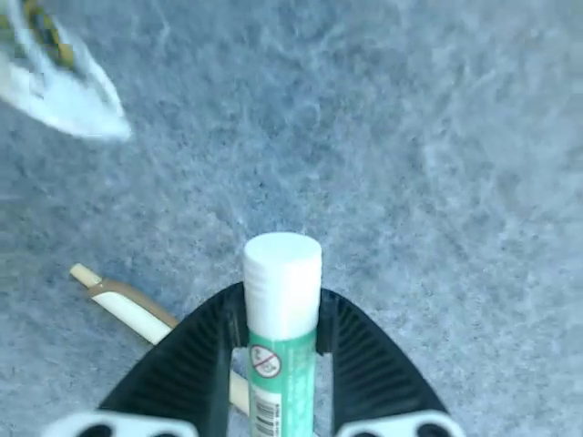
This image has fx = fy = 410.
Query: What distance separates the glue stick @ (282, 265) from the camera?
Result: Approx. 108 mm.
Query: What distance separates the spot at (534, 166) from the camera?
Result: Approx. 167 mm.
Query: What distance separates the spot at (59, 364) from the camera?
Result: Approx. 183 mm.
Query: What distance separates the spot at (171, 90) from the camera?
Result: Approx. 155 mm.
